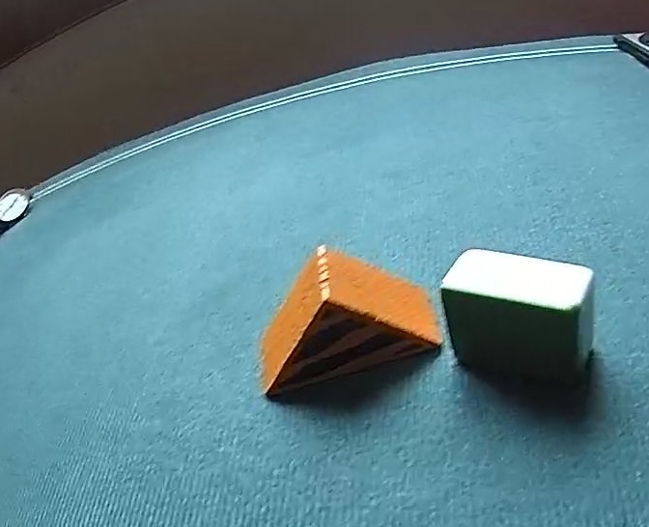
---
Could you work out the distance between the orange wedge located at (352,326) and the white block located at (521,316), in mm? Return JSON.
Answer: {"estimate_mm": 50}
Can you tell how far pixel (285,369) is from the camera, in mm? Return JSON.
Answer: {"estimate_mm": 181}
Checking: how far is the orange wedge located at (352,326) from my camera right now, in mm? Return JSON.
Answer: {"estimate_mm": 174}
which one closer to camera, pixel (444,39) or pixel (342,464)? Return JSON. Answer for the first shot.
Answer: {"estimate": "pixel (342,464)"}
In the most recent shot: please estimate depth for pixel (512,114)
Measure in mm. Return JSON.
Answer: {"estimate_mm": 315}
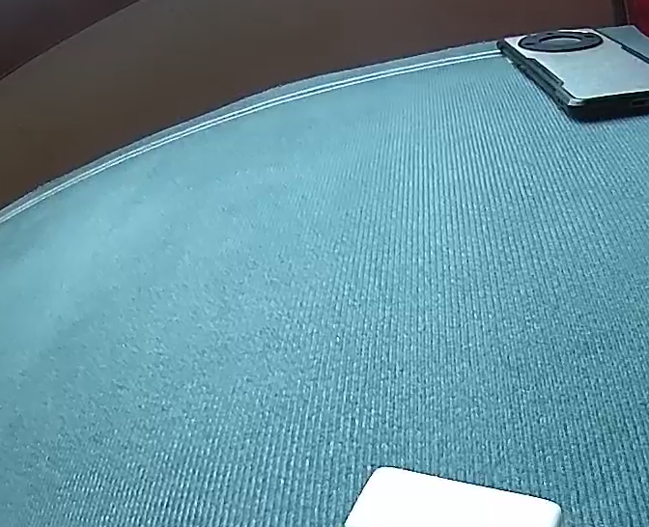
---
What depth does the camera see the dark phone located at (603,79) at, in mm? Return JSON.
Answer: {"estimate_mm": 301}
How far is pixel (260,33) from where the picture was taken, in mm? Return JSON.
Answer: {"estimate_mm": 618}
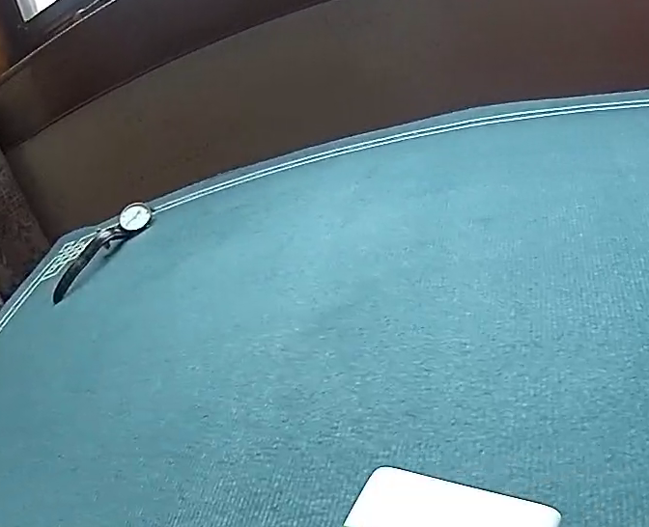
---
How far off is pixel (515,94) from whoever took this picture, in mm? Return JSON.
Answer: {"estimate_mm": 635}
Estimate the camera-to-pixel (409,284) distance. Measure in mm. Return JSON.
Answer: {"estimate_mm": 299}
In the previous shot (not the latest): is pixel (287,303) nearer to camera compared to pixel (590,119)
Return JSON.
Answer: {"estimate": true}
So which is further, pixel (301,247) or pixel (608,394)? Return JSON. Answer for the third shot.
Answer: {"estimate": "pixel (301,247)"}
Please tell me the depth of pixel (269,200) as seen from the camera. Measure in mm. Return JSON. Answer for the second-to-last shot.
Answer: {"estimate_mm": 305}
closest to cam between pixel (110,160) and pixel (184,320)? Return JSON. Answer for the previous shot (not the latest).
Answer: {"estimate": "pixel (184,320)"}
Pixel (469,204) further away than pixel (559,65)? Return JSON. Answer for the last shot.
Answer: {"estimate": false}
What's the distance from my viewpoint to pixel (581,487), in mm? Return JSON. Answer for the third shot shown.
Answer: {"estimate_mm": 166}
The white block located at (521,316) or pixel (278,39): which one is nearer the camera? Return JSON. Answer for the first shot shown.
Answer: {"estimate": "white block located at (521,316)"}
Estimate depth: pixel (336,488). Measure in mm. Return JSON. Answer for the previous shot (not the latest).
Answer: {"estimate_mm": 150}
